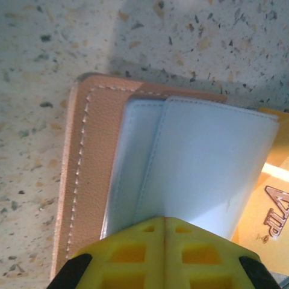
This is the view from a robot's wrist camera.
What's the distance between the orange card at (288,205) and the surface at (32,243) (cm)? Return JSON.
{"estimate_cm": 11}
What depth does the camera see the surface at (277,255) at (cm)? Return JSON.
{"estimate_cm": 12}
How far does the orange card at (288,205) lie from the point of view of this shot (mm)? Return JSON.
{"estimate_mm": 107}
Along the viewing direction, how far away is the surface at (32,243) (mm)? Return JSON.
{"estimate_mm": 75}
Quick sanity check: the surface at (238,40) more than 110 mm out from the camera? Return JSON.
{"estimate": false}
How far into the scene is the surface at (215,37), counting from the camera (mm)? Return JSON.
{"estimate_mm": 80}
